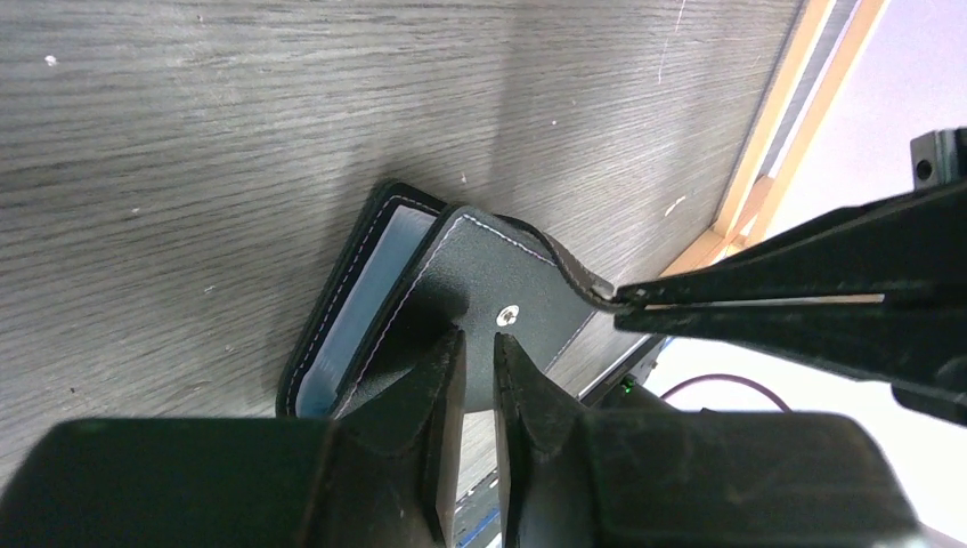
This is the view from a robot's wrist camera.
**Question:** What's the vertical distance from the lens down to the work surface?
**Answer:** ~9.3 centimeters

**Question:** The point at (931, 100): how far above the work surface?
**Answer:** ~9.1 centimeters

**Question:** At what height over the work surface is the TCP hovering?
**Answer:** ~2.5 centimeters

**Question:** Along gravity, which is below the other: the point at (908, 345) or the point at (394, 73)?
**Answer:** the point at (394, 73)

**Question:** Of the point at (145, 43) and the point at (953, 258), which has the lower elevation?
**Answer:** the point at (145, 43)

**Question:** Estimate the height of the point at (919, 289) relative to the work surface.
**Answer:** ~10.9 centimeters

